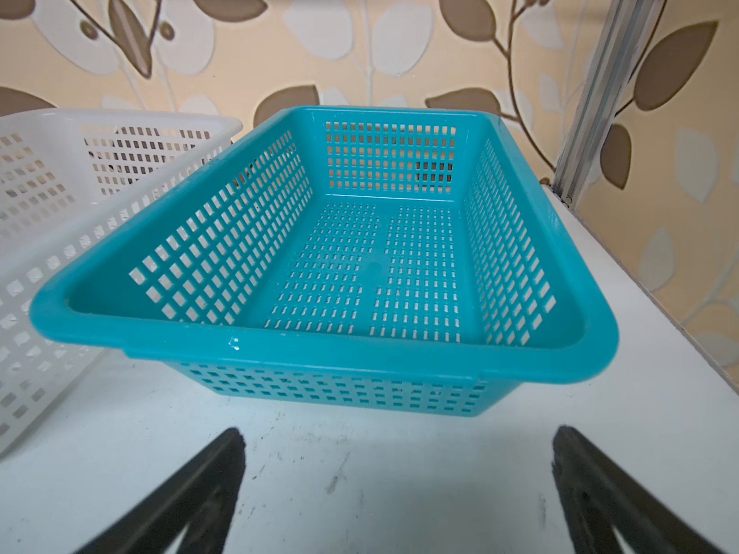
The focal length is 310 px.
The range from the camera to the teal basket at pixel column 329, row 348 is 12.4cm.
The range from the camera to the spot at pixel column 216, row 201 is 25.4cm.
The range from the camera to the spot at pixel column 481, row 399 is 17.0cm.
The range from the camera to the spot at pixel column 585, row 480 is 7.5cm.
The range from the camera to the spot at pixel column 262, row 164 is 31.6cm.
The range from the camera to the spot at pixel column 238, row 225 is 27.6cm.
